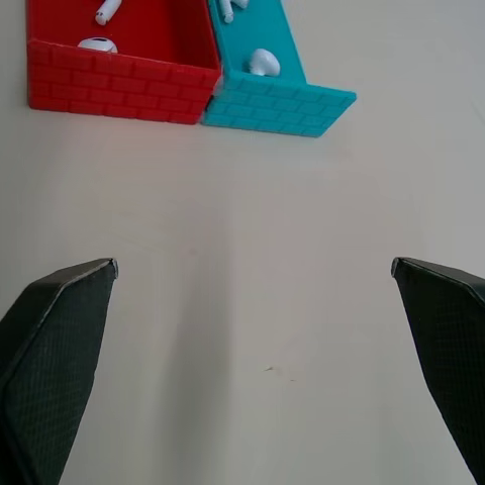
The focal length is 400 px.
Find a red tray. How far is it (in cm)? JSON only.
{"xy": [162, 76], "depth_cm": 17.6}
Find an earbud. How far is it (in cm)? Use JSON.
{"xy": [265, 65], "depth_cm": 23.2}
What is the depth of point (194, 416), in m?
0.149
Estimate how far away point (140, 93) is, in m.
0.182
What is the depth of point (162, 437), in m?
0.141
